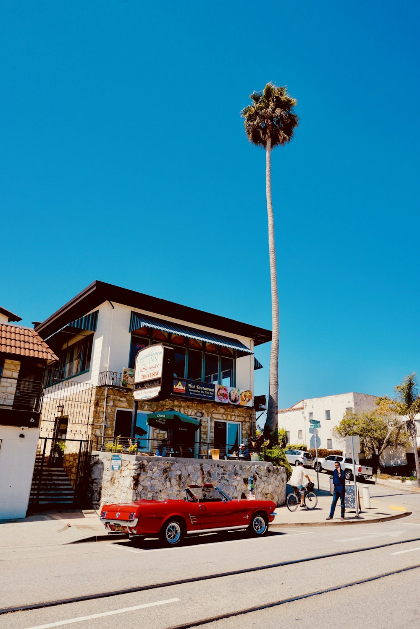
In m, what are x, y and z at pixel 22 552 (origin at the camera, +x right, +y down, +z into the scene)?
(-3.90, 4.95, 9.16)

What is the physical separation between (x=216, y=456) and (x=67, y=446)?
7219 mm

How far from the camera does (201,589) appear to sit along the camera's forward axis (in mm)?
5895

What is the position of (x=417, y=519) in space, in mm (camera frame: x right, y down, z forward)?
(7533, 7457, 15992)

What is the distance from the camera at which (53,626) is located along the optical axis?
4488 millimetres

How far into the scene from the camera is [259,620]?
15.6ft

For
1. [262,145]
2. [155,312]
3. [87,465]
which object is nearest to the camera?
[87,465]

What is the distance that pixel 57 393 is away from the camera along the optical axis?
23.3 meters

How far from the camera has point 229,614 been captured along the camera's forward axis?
16.1 ft

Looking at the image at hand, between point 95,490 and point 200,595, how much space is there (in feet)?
38.4

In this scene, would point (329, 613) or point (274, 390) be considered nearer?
point (329, 613)

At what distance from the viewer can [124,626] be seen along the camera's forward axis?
14.8 feet

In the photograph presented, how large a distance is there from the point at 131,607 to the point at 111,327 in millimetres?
15890

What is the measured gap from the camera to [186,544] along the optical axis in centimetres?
994

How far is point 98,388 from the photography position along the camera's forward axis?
757 inches

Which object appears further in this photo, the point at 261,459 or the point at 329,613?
the point at 261,459

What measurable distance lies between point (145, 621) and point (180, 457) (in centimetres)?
1190

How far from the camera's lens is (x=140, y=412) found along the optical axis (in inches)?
791

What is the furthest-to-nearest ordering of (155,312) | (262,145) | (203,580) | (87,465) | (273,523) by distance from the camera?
(262,145)
(155,312)
(87,465)
(273,523)
(203,580)

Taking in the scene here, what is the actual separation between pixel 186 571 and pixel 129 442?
11196mm

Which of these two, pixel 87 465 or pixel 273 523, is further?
pixel 87 465

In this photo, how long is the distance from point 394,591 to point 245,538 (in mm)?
5591

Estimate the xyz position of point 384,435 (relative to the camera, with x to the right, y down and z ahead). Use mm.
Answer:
(14966, 10417, 37906)
